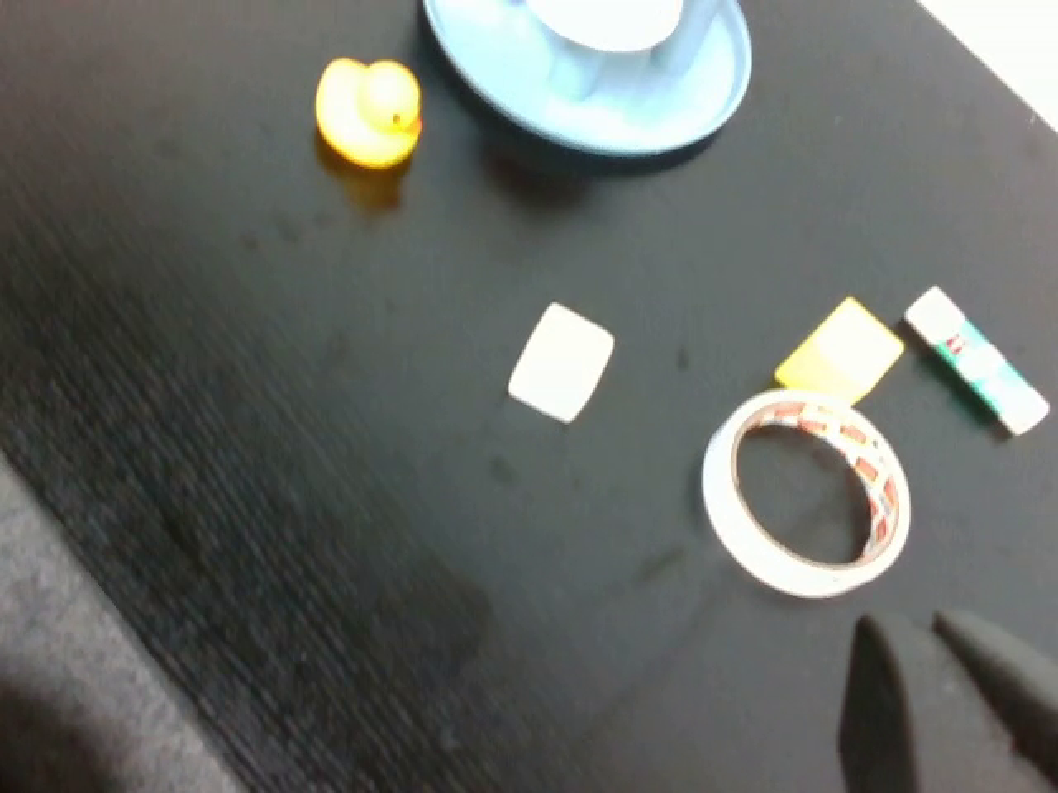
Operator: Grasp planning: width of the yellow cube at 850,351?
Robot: Best guess: 4.6 cm.
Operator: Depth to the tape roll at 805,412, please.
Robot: Roughly 49.3 cm.
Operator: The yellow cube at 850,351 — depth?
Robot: The yellow cube at 850,351 sits about 49.1 cm away.
